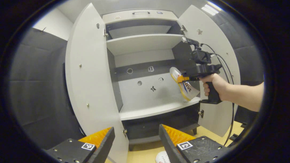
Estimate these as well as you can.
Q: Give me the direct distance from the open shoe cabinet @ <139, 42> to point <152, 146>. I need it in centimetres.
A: 75.5 centimetres.
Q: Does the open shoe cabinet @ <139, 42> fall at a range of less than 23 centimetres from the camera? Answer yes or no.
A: No.
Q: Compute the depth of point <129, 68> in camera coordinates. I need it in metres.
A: 0.621 metres.
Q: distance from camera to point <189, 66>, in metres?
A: 0.496 metres.
